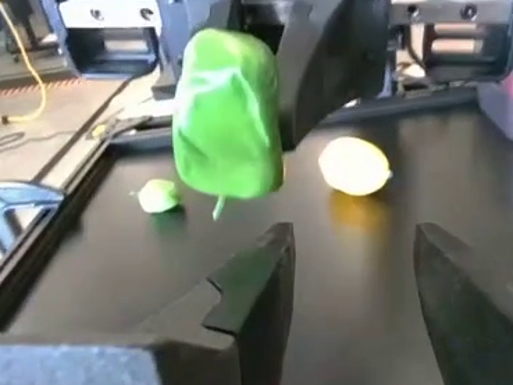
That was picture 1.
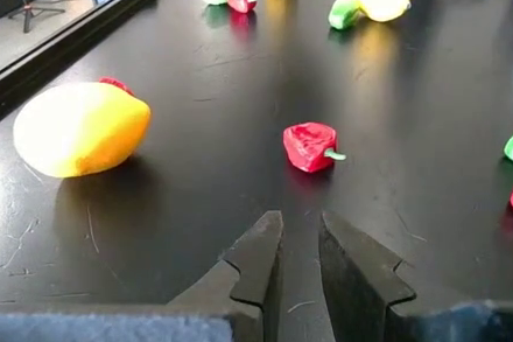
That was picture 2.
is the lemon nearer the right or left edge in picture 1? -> Right
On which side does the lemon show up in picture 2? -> Left
